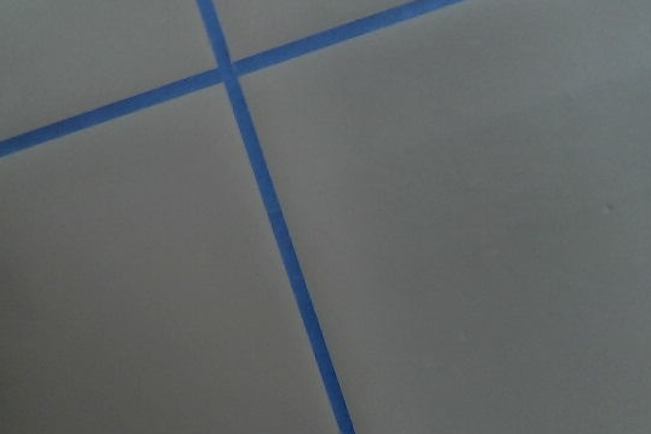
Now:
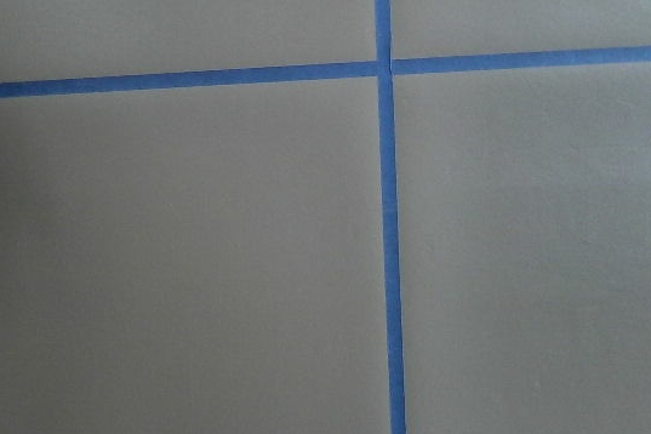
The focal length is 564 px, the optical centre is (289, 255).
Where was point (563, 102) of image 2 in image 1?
[411, 58]
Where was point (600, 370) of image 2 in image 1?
[520, 308]
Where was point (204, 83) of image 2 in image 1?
[57, 135]
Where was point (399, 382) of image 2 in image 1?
[330, 372]
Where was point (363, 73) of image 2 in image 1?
[208, 83]
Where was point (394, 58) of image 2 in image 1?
[234, 60]
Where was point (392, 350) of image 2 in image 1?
[314, 344]
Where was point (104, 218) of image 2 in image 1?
[1, 294]
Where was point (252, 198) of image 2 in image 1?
[137, 235]
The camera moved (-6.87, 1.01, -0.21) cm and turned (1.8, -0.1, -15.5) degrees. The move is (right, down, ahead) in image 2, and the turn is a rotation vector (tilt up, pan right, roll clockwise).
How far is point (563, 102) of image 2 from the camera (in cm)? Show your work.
Match in image 1: (411, 58)
Lens distortion: small
Corrected for the turn = (411, 58) rotated by (-1.8, 0.1, 15.5) degrees = (456, 117)
Parallax in x = 456 − 563 = -107 px
Pixels from centre = 456 − 289 = 167 px
Depth = (focal length × move right − pixels from centre × move ahead) ÷ parallax = (564 × (-6.87) − 167 × (-0.21)) ÷ (-107) = (-3874.68 − (-35.07)) ÷ (-107) = -3839.61 ÷ (-107) = 35.9 cm
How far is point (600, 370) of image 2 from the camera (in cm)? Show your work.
Match in image 1: (520, 308)
Lens distortion: small
Corrected for the turn = (520, 308) rotated by (-1.8, 0.1, 15.5) degrees = (497, 386)
Parallax in x = 497 − 600 = -103 px
Pixels from centre = 497 − 289 = 208 px
Depth = (focal length × move right − pixels from centre × move ahead) ÷ parallax = (564 × (-6.87) − 208 × (-0.21)) ÷ (-103) = (-3874.68 − (-43.68)) ÷ (-103) = -3831 ÷ (-103) = 37.2 cm
